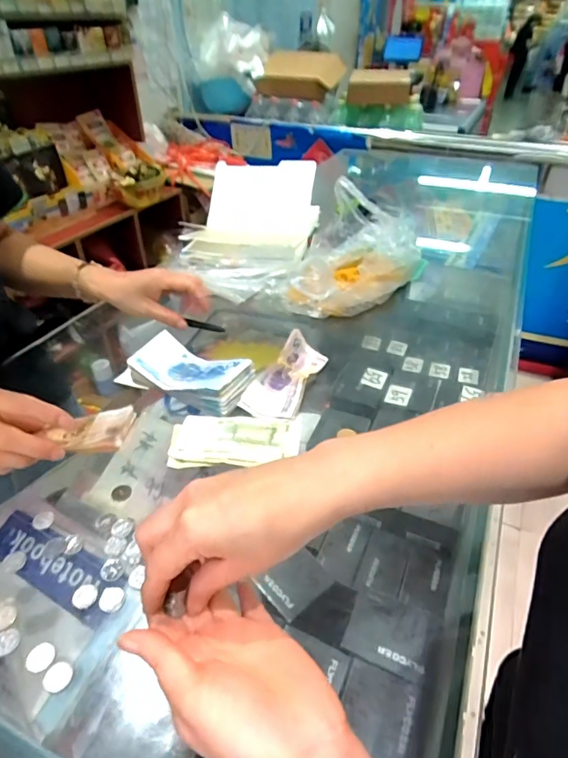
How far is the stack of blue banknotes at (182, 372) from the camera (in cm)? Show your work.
Endpoints: (130, 356), (241, 396)
Real span ≈ 14.3 cm
Span in pixels = √((241 − 130)² + (396 − 356)²) = 118 px
Focal length ≈ 460 px
Distance from the camera = focal length × real span / span in pixels = 460 × 14.3 / 118 = 55.7 cm
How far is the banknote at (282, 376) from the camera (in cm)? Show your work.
Endpoints: (309, 344), (252, 416)
Real span ≈ 11.0 cm
Span in pixels = √((309 − 252)² + (416 − 344)²) = 92 px
Distance from the camera = focal length × real span / span in pixels = 460 × 11.0 / 92 = 55.0 cm
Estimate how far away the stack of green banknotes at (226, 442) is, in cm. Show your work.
Endpoints: (170, 442), (299, 442)
Real span ≈ 13.7 cm
Span in pixels = 299 − 170 = 129 px
Distance from the camera = focal length × real span / span in pixels = 460 × 13.7 / 129 = 48.9 cm
